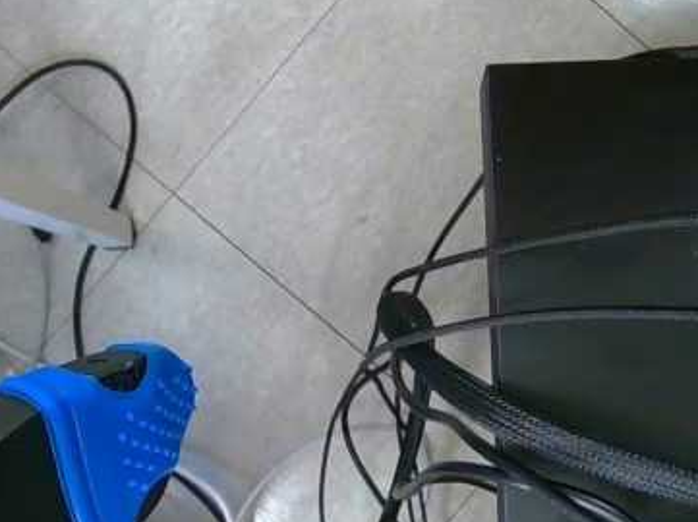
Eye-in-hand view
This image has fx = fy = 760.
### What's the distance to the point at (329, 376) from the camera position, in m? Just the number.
0.809

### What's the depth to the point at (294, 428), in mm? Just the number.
807

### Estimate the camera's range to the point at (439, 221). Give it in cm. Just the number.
81.3

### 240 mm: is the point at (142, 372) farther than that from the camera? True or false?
false

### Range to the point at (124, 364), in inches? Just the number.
3.9

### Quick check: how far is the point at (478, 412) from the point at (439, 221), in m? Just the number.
0.515

